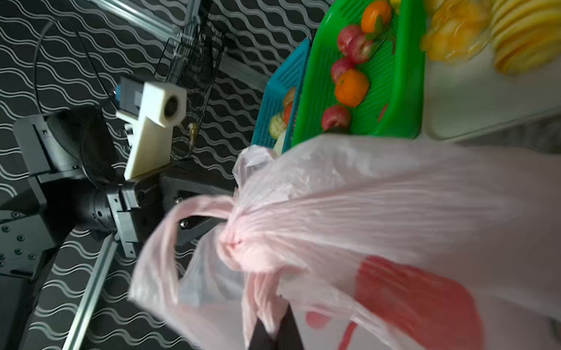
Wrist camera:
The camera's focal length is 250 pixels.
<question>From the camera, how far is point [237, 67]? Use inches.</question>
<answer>Around 33.8 inches</answer>
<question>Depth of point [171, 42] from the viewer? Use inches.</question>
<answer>Around 30.6 inches</answer>
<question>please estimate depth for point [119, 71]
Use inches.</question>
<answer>Around 27.5 inches</answer>
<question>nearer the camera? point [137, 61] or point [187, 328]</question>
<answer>Point [187, 328]</answer>
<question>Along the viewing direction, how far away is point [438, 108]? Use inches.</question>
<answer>Around 14.2 inches</answer>
